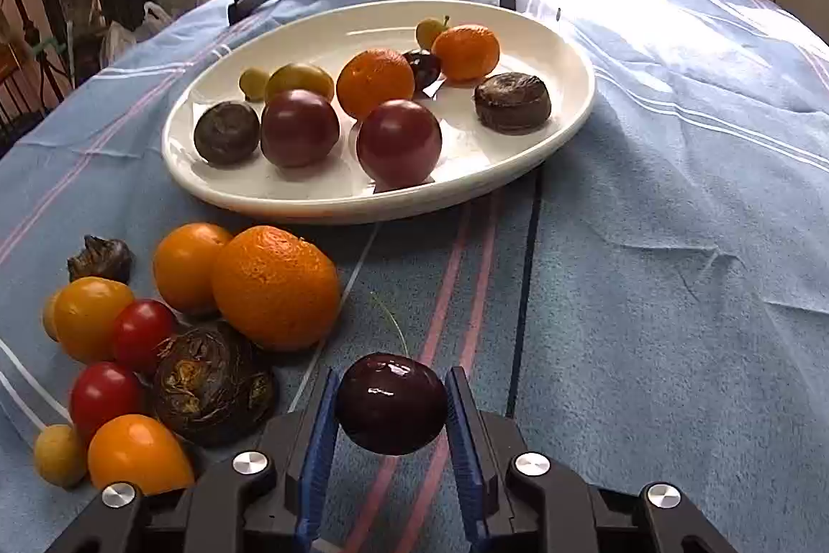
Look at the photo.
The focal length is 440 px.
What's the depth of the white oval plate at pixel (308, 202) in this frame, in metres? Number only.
0.162

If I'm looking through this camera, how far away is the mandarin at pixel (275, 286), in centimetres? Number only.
13.6

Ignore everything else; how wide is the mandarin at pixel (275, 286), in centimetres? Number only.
4.7

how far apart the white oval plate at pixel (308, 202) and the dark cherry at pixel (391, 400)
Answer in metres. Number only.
0.084

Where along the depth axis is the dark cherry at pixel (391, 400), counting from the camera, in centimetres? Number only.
11.0

